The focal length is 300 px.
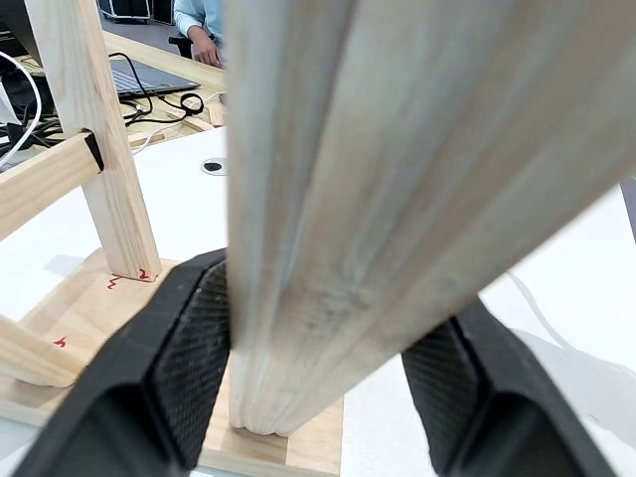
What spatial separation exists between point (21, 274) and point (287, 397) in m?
0.33

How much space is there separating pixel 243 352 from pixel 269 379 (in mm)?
14

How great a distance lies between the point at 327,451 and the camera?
0.510 feet

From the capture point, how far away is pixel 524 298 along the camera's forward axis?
0.33 m

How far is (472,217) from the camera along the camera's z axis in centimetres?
4.2

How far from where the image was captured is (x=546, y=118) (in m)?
0.03

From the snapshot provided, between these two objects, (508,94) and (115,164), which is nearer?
(508,94)

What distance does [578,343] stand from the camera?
0.951 ft

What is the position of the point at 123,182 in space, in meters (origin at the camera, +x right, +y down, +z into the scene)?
(-0.128, -0.043, 0.201)

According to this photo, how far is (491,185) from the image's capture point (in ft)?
0.13

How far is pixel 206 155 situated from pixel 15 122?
26.9cm

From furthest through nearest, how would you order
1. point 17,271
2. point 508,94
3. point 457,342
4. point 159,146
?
1. point 159,146
2. point 17,271
3. point 457,342
4. point 508,94

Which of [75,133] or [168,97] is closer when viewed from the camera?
[75,133]

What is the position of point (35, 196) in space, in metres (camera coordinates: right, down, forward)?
(-0.147, -0.026, 0.157)

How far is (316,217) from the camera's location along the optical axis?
0.05 meters

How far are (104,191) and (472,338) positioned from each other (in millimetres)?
232

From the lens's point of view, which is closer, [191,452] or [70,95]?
[191,452]

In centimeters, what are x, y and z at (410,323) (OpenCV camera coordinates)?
(1.9, 1.5, 6.0)

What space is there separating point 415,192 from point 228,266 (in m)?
0.04

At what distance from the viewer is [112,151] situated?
193mm

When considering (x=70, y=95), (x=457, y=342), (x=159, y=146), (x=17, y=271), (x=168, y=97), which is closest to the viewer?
(x=457, y=342)

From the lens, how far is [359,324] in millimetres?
61
